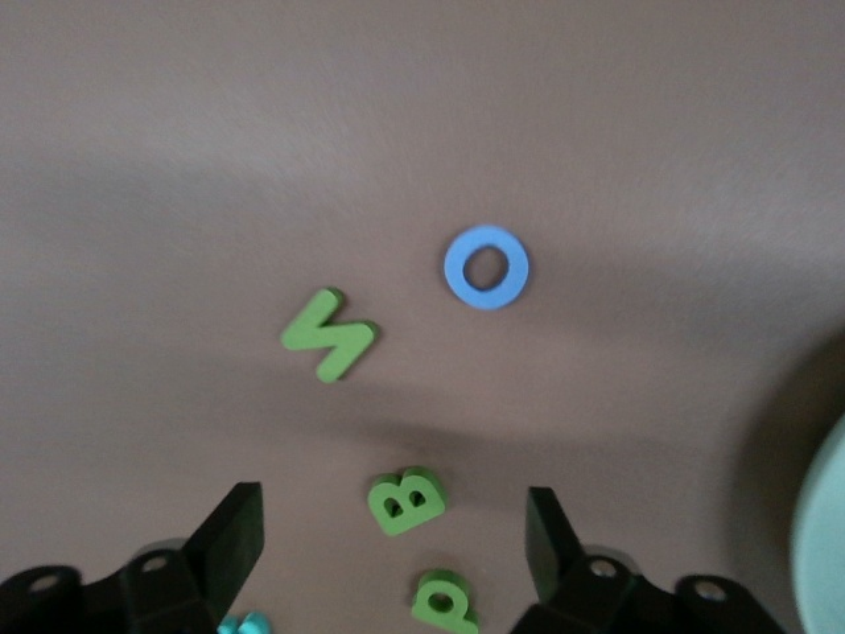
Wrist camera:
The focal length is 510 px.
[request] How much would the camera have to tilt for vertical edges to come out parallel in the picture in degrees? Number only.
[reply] 78
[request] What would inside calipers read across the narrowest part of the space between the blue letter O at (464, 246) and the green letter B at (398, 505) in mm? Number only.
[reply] 75
